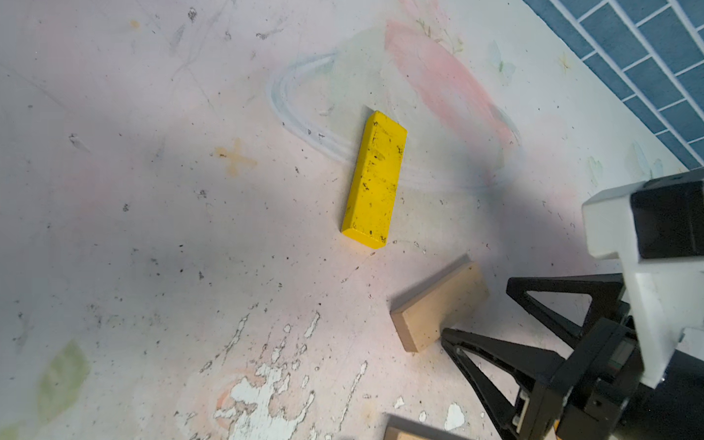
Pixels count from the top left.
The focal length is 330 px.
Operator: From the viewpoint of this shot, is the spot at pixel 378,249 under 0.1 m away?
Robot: No.
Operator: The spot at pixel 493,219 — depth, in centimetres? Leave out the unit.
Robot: 31.3
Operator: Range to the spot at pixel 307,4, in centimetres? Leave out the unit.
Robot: 26.1
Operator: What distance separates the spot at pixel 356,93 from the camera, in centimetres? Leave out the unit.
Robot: 26.4
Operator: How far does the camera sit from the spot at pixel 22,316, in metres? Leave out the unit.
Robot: 0.137
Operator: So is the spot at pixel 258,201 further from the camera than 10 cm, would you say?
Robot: Yes.
